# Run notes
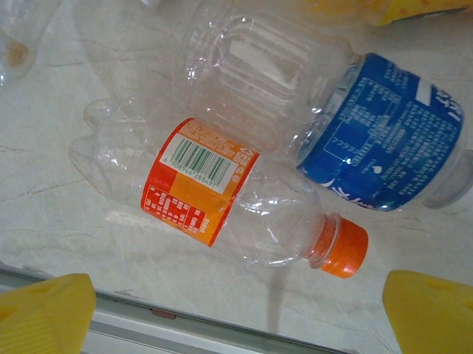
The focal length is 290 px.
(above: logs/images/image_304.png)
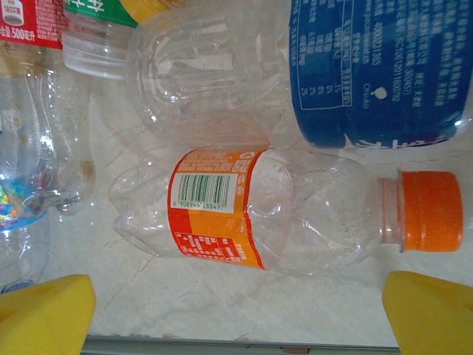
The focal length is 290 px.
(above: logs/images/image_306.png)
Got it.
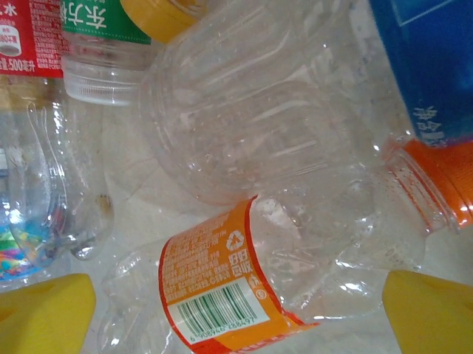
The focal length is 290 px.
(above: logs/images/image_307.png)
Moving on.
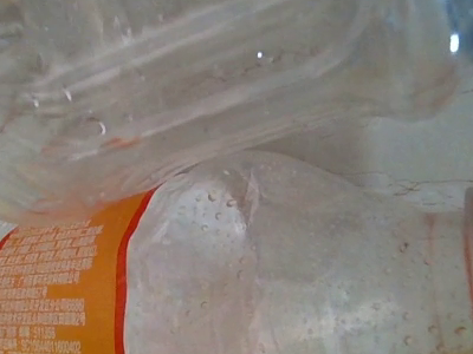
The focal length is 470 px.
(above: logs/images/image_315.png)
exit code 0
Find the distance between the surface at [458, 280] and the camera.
7.2 cm
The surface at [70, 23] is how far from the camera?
13.2 cm
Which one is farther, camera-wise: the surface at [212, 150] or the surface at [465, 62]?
the surface at [212, 150]
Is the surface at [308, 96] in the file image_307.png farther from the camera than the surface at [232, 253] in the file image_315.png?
yes
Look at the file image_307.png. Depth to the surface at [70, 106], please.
21.9 cm
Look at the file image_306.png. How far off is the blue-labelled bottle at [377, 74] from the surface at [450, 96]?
1.9 cm
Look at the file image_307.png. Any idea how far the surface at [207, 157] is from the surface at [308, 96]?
6.4 cm
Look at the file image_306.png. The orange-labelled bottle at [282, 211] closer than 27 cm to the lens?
yes
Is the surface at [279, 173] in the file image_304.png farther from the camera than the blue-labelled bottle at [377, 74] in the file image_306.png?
yes
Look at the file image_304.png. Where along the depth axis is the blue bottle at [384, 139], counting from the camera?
11.2 cm
